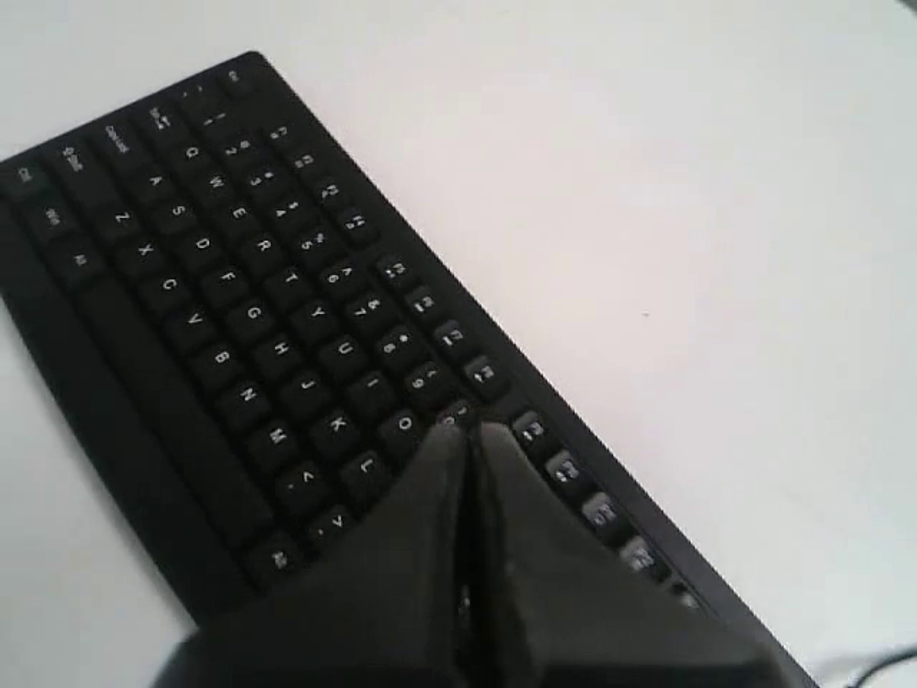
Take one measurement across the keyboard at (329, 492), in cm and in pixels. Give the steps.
Real size ≈ 14.6 cm
Opposite edges: (191, 614), (506, 336)
Apparent size = √((506 - 191)² + (614 - 336)²) = 420 px
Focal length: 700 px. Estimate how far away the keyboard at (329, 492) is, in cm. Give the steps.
Depth = focal length · real size / apparent size = 700 · 14.6 / 420 = 24.3 cm
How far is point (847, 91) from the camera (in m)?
0.403
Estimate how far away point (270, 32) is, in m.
0.363
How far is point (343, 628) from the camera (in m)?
0.058
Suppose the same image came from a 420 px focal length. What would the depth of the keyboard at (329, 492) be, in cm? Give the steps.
Depth = focal length · real size / apparent size = 420 · 14.6 / 420 = 14.6 cm
